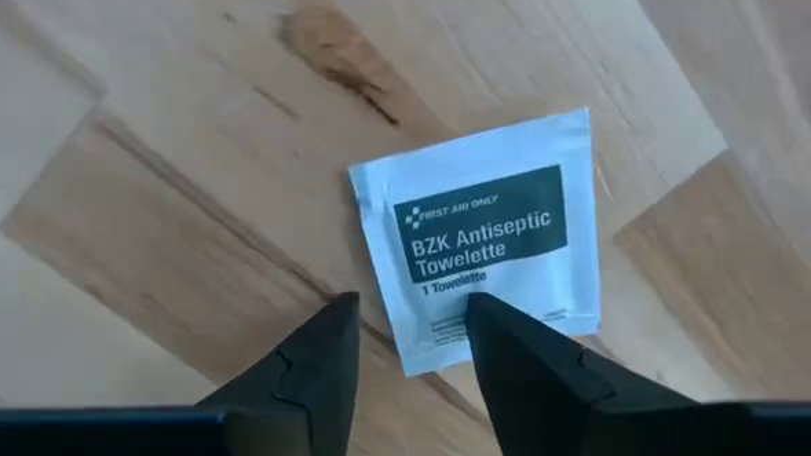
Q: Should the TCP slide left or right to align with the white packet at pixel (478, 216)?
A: right
